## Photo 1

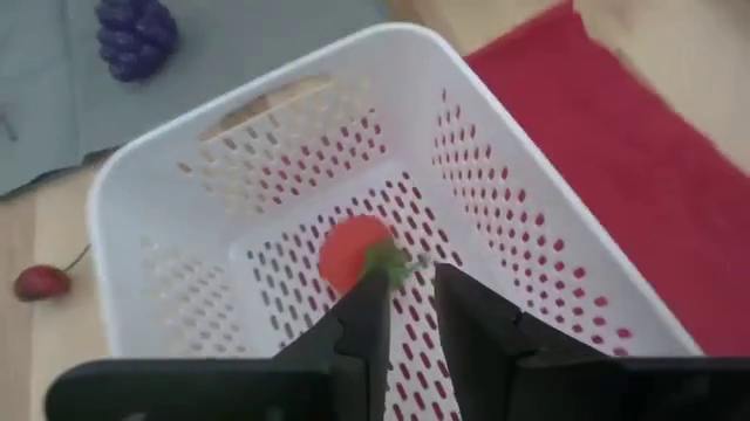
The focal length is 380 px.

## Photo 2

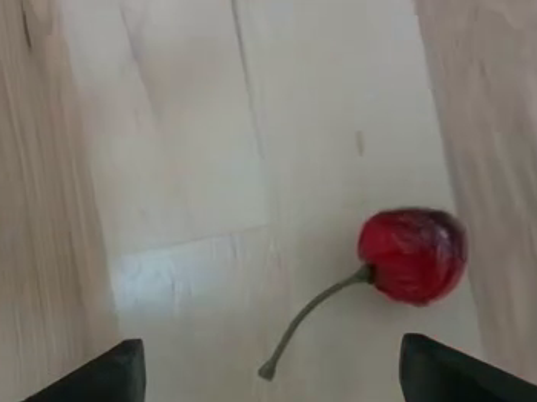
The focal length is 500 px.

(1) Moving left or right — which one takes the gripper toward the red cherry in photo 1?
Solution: left
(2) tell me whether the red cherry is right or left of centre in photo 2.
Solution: right
